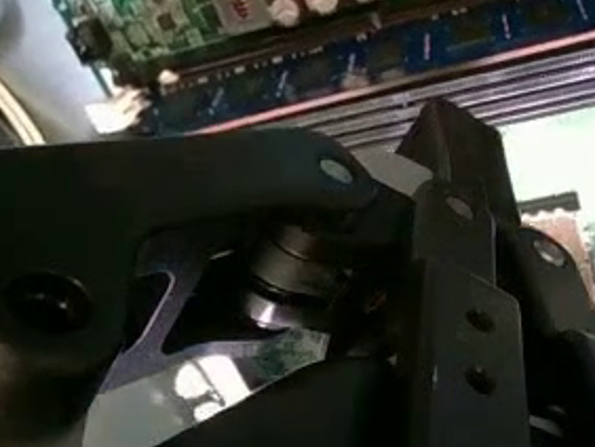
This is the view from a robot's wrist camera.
<question>Estimate the distance that separates point (x=452, y=199) and the ram located at (x=463, y=34). Measure in meters.</question>
<answer>about 0.059 m</answer>
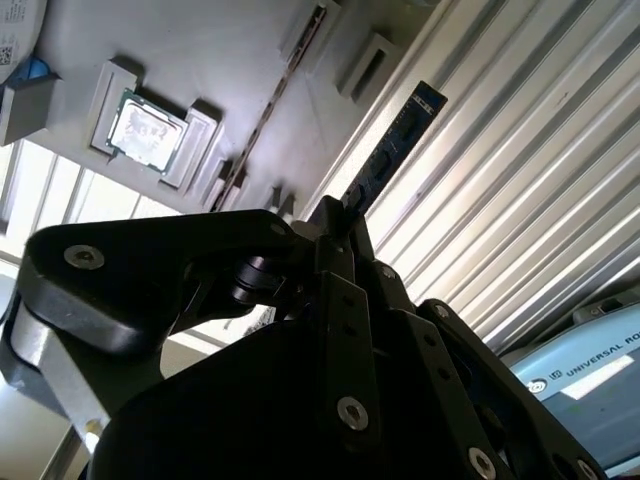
<question>Estimate the distance that separates the ram located at (x=395, y=150) and point (x=371, y=442). Measure in meters.</question>
<answer>about 0.090 m</answer>
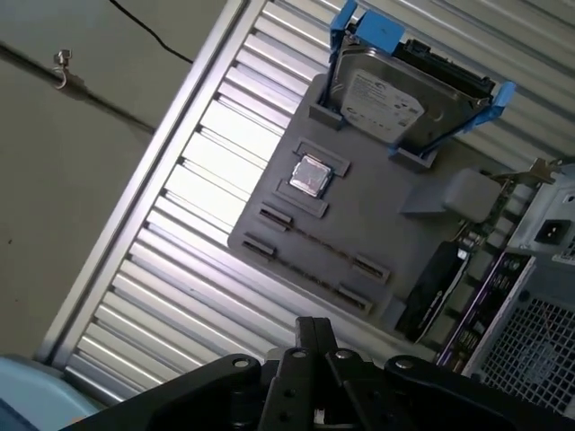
<question>Estimate the distance that separates the ram located at (x=431, y=279) and the wider card located at (x=485, y=297). Measure in meters.</question>
<answer>about 0.079 m</answer>
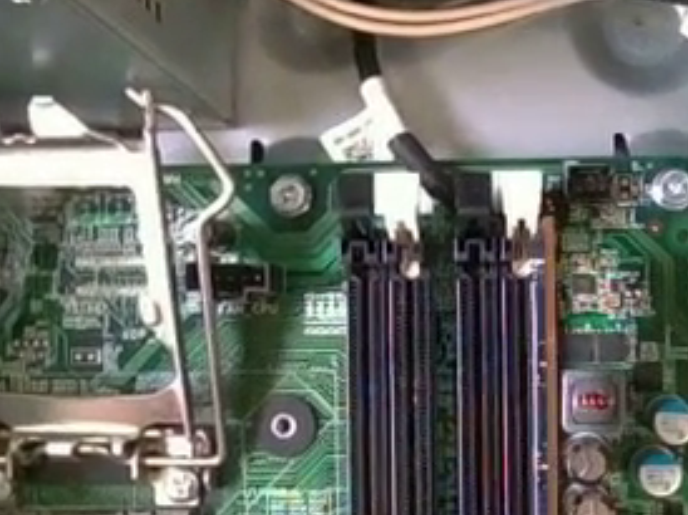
<question>Estimate the distance that separates point (x=269, y=415) and point (x=295, y=340). Measure in meters.</question>
<answer>about 0.015 m</answer>
